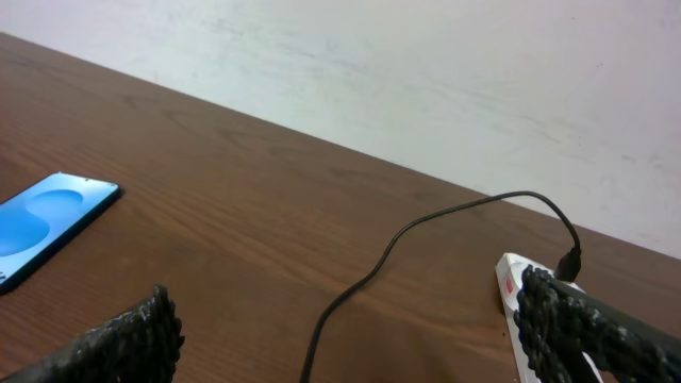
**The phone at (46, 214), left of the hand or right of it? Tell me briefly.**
The phone at (46, 214) is positioned to the gripper's left.

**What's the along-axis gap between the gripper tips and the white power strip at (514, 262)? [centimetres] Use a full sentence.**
Ignoring sideways offset, the white power strip at (514, 262) is ahead of the fingertips along the gripper's pointing direction by 24.1 cm.

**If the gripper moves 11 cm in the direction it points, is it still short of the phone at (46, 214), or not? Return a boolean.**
True

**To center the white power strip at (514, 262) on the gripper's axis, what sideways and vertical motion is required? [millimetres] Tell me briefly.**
You'd move 193 mm right and 158 mm down.

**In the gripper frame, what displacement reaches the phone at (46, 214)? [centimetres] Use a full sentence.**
The gripper should go 27.1 cm left, 8.0 cm down and 20.4 cm forward.

